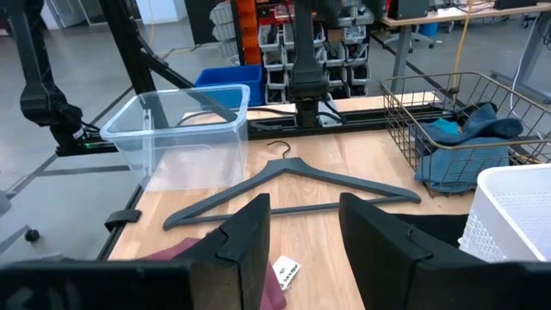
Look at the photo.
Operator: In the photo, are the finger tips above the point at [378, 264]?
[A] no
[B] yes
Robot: B
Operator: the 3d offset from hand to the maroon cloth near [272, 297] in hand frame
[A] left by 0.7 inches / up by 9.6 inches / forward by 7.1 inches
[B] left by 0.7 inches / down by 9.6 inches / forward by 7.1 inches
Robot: B
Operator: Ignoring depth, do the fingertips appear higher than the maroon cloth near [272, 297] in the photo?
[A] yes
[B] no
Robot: A
